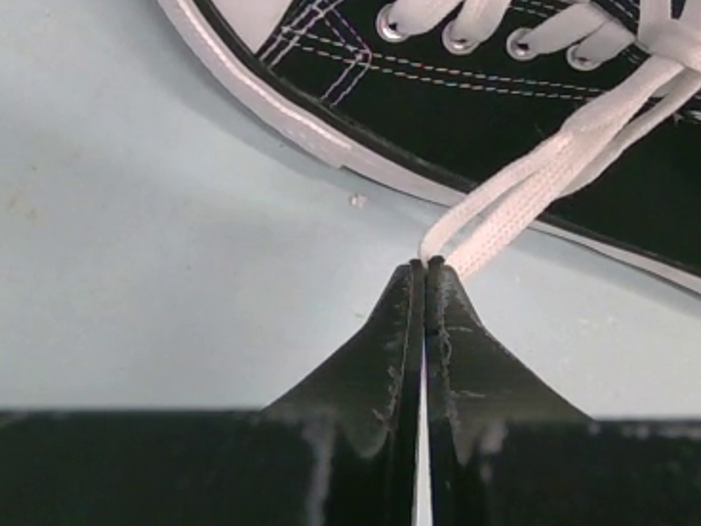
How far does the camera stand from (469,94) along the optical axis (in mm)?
188

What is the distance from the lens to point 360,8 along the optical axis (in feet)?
0.58

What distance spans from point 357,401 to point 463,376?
1.4 cm

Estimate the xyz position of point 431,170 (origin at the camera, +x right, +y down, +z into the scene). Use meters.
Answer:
(0.022, -0.025, 0.196)

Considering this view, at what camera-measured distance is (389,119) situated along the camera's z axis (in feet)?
0.62

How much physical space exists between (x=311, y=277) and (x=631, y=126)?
0.10 m

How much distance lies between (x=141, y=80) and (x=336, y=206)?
6.4 cm

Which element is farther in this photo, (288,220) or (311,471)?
(288,220)

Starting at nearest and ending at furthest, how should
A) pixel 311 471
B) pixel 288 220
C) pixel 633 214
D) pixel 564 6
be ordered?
1. pixel 311 471
2. pixel 564 6
3. pixel 633 214
4. pixel 288 220

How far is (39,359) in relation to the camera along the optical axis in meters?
0.21

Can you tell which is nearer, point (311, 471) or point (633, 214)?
point (311, 471)

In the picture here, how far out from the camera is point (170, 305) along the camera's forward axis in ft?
0.71

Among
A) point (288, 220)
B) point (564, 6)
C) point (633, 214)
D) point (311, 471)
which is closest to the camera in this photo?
point (311, 471)

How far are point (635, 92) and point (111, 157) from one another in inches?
5.49

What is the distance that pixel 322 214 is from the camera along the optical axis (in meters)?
0.22

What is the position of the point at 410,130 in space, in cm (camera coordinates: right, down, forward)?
(1.6, -3.4, 19.1)

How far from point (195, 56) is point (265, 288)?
6.9cm

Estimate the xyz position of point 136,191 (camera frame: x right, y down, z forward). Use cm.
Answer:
(-5.9, -2.0, 21.2)

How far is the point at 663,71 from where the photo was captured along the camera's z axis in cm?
15.2

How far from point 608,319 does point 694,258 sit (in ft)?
0.12

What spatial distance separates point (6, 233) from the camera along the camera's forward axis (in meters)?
0.21

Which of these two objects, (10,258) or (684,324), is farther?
(684,324)

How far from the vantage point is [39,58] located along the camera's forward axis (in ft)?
0.68
